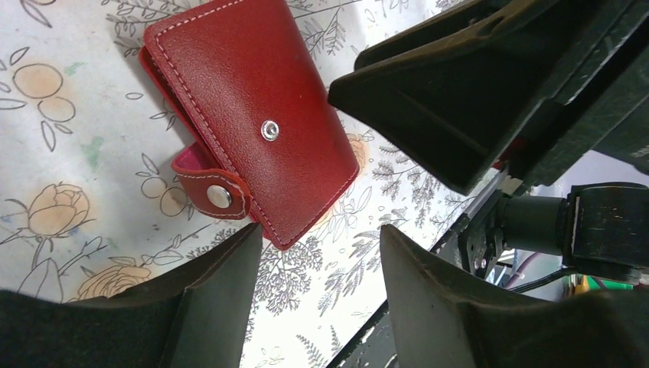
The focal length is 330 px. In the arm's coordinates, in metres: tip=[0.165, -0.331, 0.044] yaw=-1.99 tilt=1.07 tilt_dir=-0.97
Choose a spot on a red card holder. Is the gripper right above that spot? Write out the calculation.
Red card holder: pixel (266, 168)
Going straight down, the gripper lands at: (300, 225)
Offset right in the picture ≈ -0.021 m
Offset up in the picture ≈ 0.027 m
Picture right, in the arm's axes = (cos(yaw), sin(yaw)) = (cos(-1.99), sin(-1.99)) = (-0.407, -0.913)
Picture up, in the arm's axes = (-sin(yaw), cos(yaw)) = (0.913, -0.407)
Move = offset right × picture right + offset up × picture up = -0.021 × (-0.407, -0.913) + 0.027 × (0.913, -0.407) = (0.033, 0.008) m
New position = tip + move = (0.165, -0.331) + (0.033, 0.008) = (0.198, -0.323) m
Distance to move = √(0.033² + 0.008²) = 0.034 m
Lined up (within 0.02 m)? 0.034 ≥ 0.02, so no
